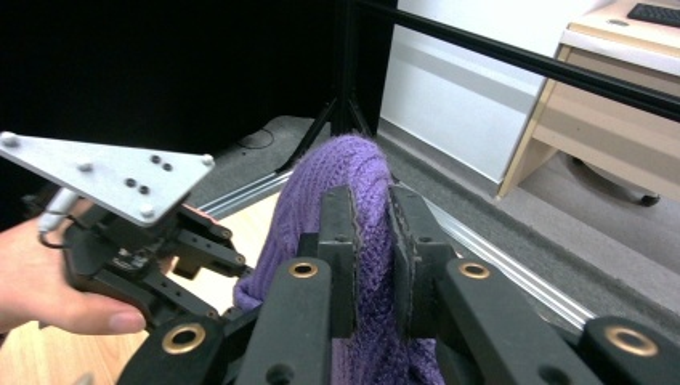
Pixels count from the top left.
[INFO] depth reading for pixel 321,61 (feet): 5.9
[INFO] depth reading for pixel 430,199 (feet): 5.0
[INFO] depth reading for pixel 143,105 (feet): 4.3
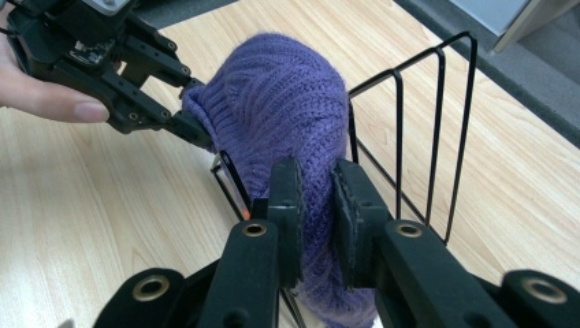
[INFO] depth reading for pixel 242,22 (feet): 1.4
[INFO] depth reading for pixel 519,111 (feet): 1.2
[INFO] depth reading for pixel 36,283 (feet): 0.9
